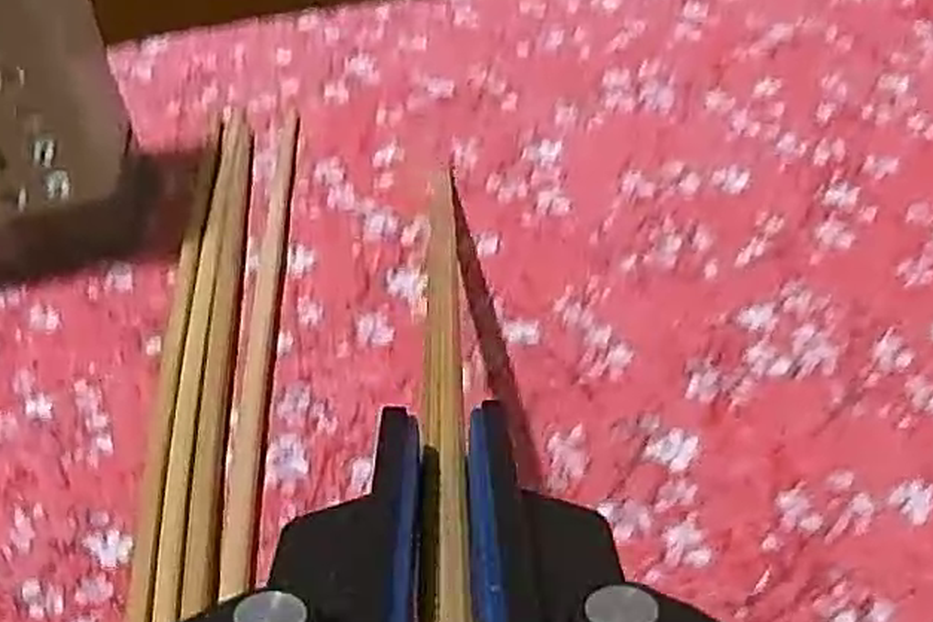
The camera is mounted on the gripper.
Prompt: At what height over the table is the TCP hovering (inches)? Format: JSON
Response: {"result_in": 3.2}

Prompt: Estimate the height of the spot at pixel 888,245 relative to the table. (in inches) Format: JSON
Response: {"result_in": 0.0}

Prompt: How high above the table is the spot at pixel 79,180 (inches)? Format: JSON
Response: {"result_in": 1.2}

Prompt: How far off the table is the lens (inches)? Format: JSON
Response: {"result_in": 7.5}

